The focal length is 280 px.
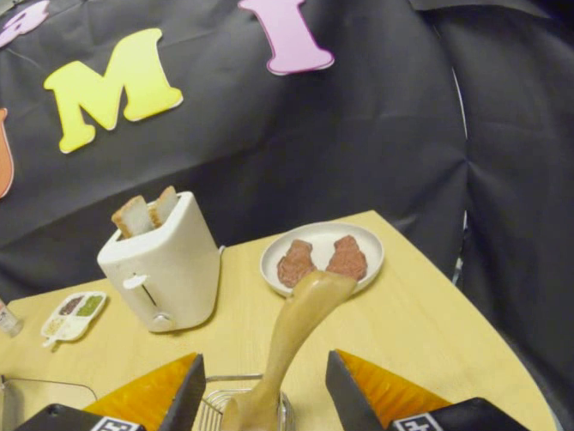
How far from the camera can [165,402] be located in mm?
77

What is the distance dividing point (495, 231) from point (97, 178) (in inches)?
43.04

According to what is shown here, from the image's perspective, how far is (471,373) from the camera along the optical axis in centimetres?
19.3

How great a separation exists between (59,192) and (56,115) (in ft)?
0.804

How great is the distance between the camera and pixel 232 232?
678 millimetres

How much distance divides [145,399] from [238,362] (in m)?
0.233

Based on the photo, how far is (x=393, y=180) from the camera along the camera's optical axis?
71.3cm

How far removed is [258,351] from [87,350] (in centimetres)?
30.8

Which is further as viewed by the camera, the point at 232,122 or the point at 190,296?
the point at 232,122

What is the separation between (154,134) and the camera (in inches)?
22.38

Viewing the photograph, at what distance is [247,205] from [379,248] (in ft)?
1.186

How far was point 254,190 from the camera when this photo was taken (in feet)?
2.152

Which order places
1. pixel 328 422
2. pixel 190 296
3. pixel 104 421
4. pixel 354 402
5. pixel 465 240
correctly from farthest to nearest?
pixel 465 240, pixel 190 296, pixel 328 422, pixel 354 402, pixel 104 421

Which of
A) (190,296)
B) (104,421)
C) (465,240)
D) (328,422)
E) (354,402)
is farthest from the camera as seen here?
(465,240)

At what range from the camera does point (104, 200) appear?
57.3 centimetres

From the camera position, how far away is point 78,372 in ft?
0.880

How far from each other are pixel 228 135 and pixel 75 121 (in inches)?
16.19

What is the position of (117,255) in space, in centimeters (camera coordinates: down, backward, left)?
(5.0, -29.0, 20.6)

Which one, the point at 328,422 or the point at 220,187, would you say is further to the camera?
the point at 220,187

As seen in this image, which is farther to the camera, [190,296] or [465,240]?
[465,240]

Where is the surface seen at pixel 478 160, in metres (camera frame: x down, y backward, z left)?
(-0.200, -0.647, -0.556)

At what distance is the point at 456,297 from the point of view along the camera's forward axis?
302 mm

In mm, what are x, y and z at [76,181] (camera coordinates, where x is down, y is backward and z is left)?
(-120, -548, 522)
